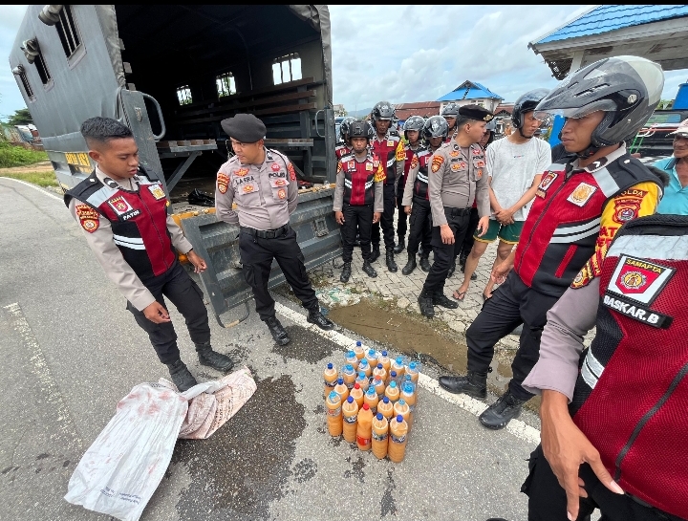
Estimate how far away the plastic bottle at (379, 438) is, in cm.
233.4
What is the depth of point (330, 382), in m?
2.703
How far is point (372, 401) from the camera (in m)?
2.488
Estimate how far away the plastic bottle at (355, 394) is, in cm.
252.1
